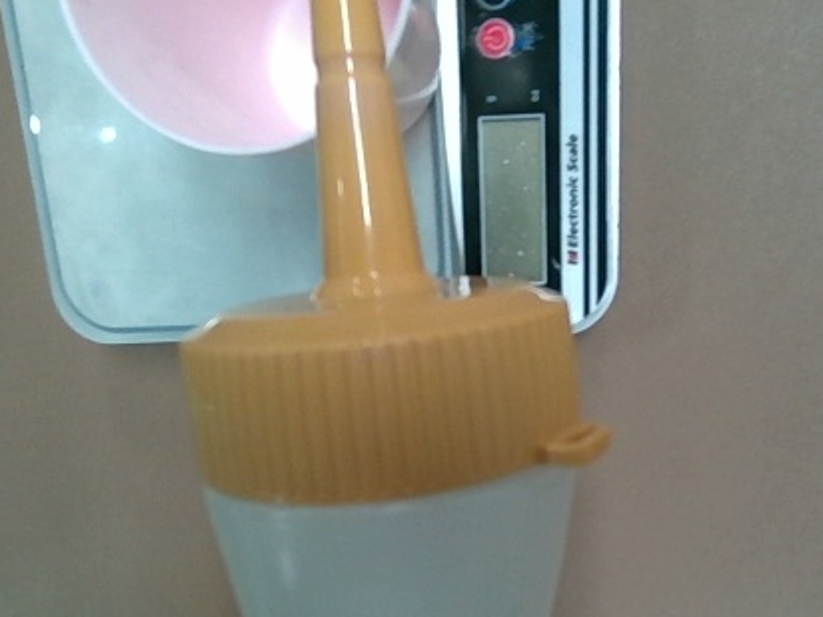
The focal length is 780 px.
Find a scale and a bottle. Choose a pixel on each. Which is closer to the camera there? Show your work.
Scale: at (168, 236), depth ≈ 26.4 cm
Bottle: at (394, 438), depth ≈ 10.2 cm
Compare the depths: 10.2 < 26.4
Closer to the camera: bottle
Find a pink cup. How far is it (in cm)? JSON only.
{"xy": [186, 16], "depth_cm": 19.4}
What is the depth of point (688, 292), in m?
0.275
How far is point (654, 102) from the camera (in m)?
0.263
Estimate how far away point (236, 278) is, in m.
0.264
